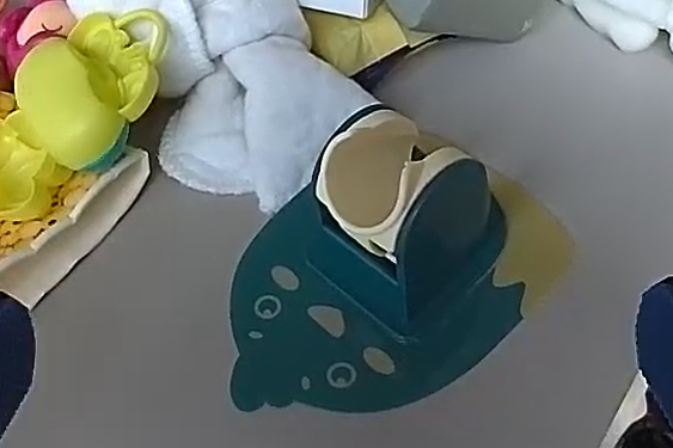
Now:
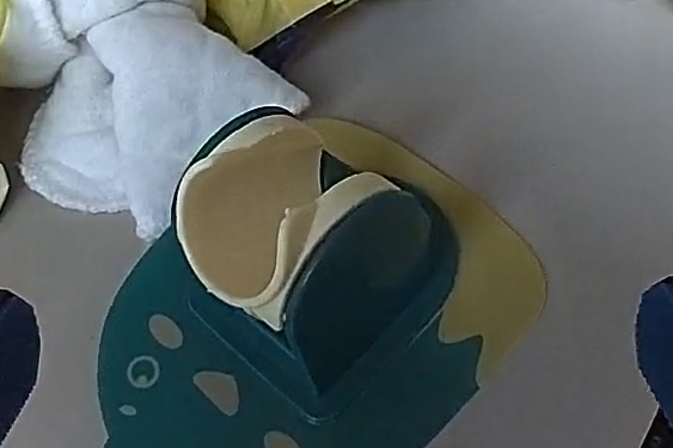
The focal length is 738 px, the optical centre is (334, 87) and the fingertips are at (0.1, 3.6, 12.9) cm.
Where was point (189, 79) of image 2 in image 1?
[308, 93]
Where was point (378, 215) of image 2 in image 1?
[460, 177]
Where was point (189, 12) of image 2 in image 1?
[303, 46]
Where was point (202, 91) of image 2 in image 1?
[318, 103]
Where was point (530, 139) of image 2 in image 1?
[558, 150]
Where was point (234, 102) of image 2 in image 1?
[348, 107]
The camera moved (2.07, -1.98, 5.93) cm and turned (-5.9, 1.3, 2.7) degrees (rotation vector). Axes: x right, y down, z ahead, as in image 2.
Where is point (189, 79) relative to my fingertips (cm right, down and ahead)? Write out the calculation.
Same point in image 1: (308, 93)
Lens distortion: small
Without the rotation = (308, 93) rotated by (5.9, -1.3, -2.7) degrees = (290, 18)
Shift in x = 290 - 189 = 101 px
Pixels from centre = 290 - 334 = -44 px
Depth = (focal length * move right - pixels from centre * move ahead) / shift = (738 * 2.07 - (-44) * 5.93) / 101 = (1527.66 - (-260.92)) / 101 = 1788.58 / 101 = 17.7 cm
Right of the camera = (x - centre x) * depth / focal length = (189 - 334) * 17.7 / 738 = -3.5 cm
Down from the camera = (y - centre y) * depth / focal length = (79 - 87) * 17.7 / 738 = -0.2 cm
Offset = (right, down, depth) - fingertips = (-3.5, -0.2, 17.7) - (0.1, 3.6, 12.9) = (-3.6, -3.8, 4.8) cm
Between the fingers? no
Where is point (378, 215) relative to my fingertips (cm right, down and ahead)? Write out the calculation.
Same point in image 1: (460, 177)
Lens distortion: small
Without the rotation = (460, 177) rotated by (5.9, -1.3, -2.7) degrees = (444, 95)
Shift in y = 95 - 215 = -120 px
Pixels from centre = 95 - 87 = 8 px
Depth = (focal length * move down - pixels from centre * move ahead) / shift = (738 * (-1.98) - 8 * 5.93) / (-120) = (-1461.24 - 47.44) / (-120) = -1508.68 / (-120) = 12.6 cm
Right of the camera = (x - centre x) * depth / focal length = (378 - 334) * 12.6 / 738 = 0.8 cm
Down from the camera = (y - centre y) * depth / focal length = (215 - 87) * 12.6 / 738 = 2.2 cm
Offset = (right, down, depth) - fingertips = (0.8, 2.2, 12.6) - (0.1, 3.6, 12.9) = (0.7, -1.4, -0.3) cm
Between the fingers? maybe
